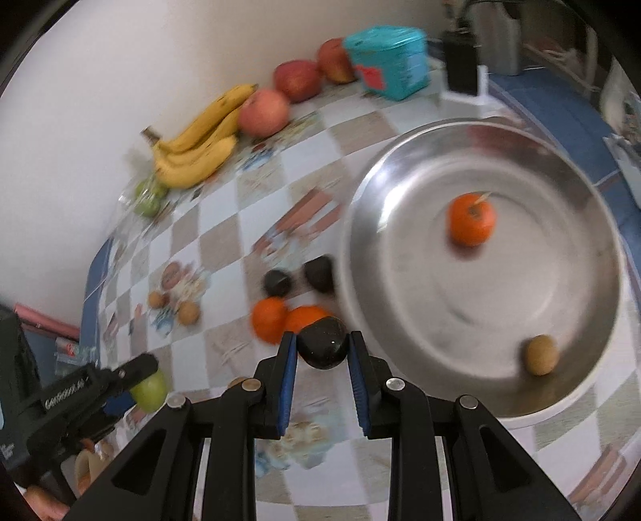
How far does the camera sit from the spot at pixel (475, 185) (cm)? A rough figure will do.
17
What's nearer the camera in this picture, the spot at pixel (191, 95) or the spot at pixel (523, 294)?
spot at pixel (523, 294)
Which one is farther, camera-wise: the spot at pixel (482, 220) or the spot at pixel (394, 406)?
spot at pixel (482, 220)
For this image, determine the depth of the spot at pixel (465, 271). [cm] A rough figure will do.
16
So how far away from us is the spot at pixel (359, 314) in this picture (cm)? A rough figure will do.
15
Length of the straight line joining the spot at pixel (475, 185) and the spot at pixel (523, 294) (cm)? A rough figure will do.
10
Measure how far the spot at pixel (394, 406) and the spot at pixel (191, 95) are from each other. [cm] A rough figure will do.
51
